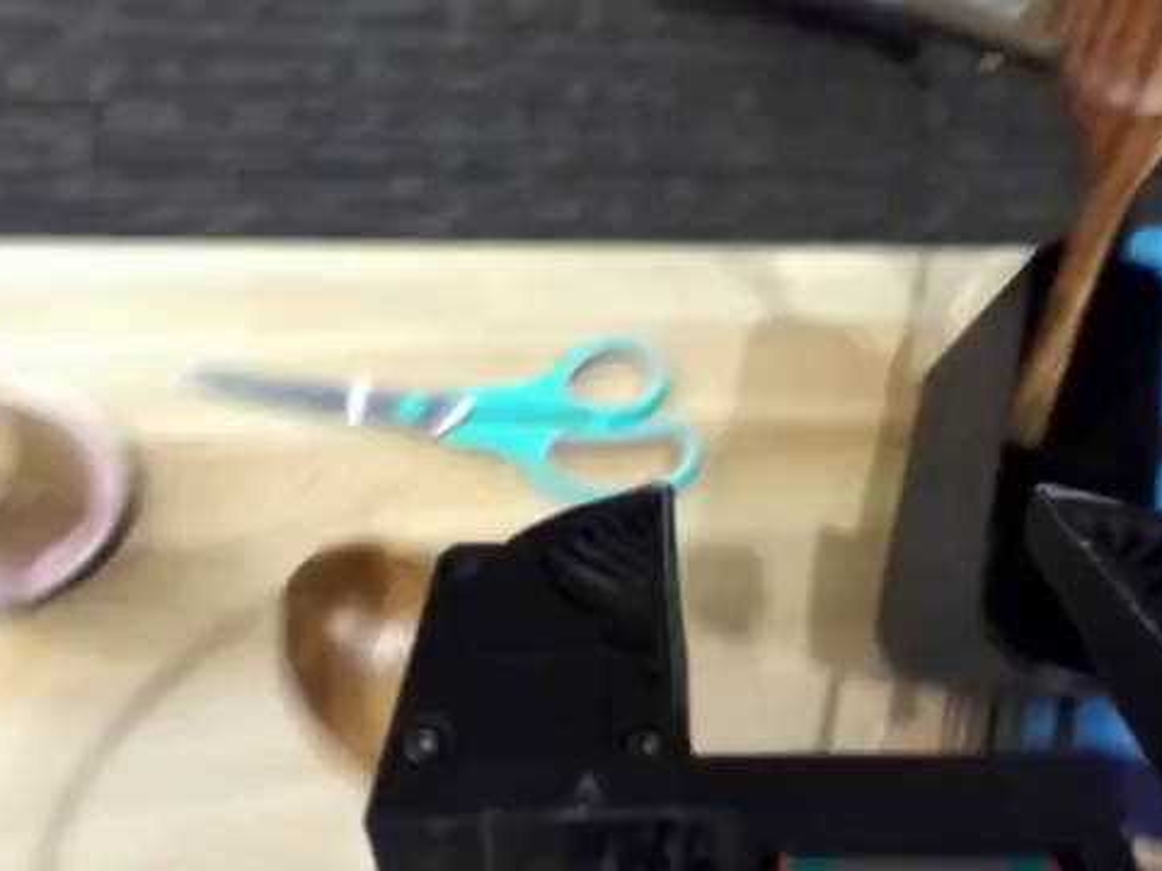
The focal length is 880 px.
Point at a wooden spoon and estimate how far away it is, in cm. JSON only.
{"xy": [357, 593], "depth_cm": 32.8}
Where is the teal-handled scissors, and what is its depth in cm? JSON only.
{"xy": [516, 422], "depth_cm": 37.1}
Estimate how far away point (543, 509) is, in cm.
37.2
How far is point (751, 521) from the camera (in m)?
0.389
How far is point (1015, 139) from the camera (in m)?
1.693
